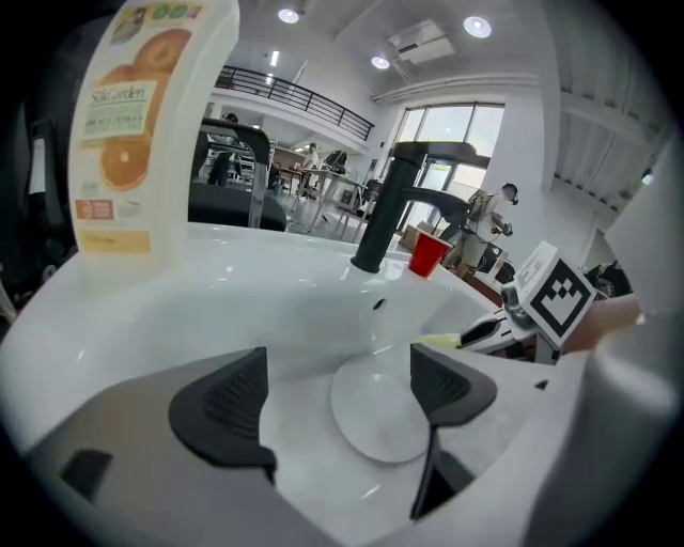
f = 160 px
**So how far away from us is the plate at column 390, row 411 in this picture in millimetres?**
I'd say 161 mm.

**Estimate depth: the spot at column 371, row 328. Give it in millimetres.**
Maybe 219 mm.

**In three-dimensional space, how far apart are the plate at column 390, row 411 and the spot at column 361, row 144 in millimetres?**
~6797 mm

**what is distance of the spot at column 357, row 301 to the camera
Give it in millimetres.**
It's 189 mm away.

